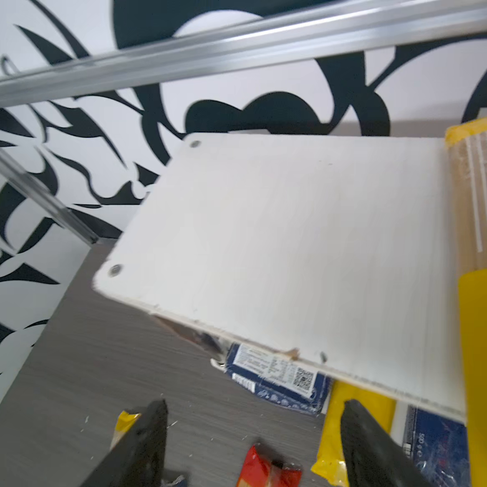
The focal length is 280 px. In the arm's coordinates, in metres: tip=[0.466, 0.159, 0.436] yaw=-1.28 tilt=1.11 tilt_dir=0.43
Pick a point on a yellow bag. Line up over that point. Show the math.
Yellow bag: pixel (330, 465)
Going straight down, the gripper lands at: (326, 453)
Gap right in the picture ≈ 0.003 m
Gap up in the picture ≈ -0.010 m
Picture right, in the arm's axes = (cos(yaw), sin(yaw)) = (cos(-1.28), sin(-1.28)) = (0.287, -0.958)
Picture up, in the arm's axes = (-sin(yaw), cos(yaw)) = (0.958, 0.287)
Move = gap right · picture right + gap up · picture up = 0.003 · (0.287, -0.958) + (-0.010) · (0.958, 0.287) = (-0.009, -0.006) m
New position = tip + move = (0.466, 0.159) + (-0.009, -0.006) = (0.457, 0.153) m
Length of the move = √((-0.009)² + (-0.006)²) = 0.011 m
Lined up to begin with (within 0.02 m)? 0.011 < 0.02, so yes
